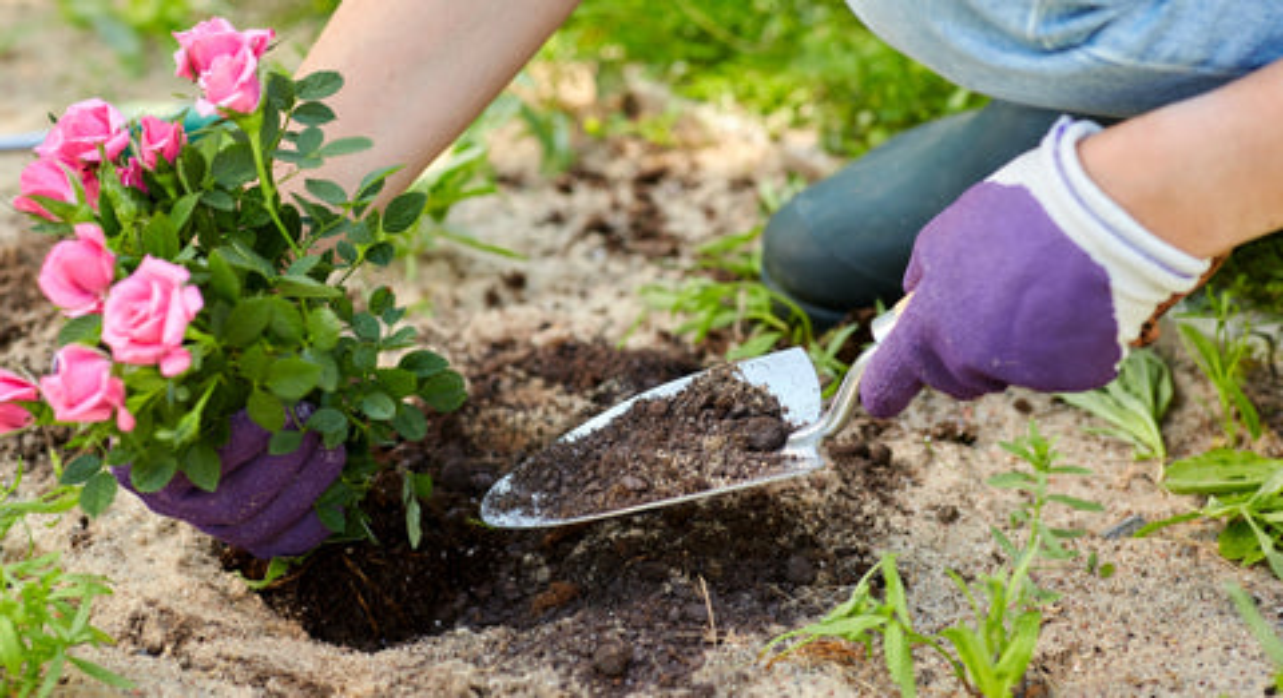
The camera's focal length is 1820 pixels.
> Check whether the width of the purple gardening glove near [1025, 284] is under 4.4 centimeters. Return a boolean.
false
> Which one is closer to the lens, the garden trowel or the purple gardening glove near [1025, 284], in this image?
purple gardening glove
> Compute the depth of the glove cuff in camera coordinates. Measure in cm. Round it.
78
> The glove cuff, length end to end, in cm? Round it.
9
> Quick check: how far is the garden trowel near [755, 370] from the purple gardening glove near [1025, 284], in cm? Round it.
21
